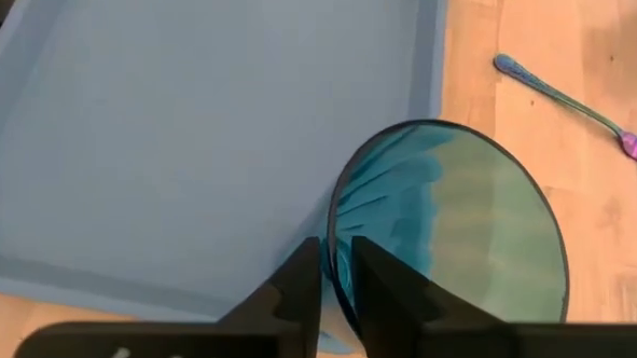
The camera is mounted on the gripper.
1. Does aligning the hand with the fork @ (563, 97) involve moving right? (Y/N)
Y
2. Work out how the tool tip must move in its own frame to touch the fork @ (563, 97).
9.3 inches to the right, 0.9 inches up, 9.4 inches forward
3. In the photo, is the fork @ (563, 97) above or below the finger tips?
above
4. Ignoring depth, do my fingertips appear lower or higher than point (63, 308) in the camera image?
higher
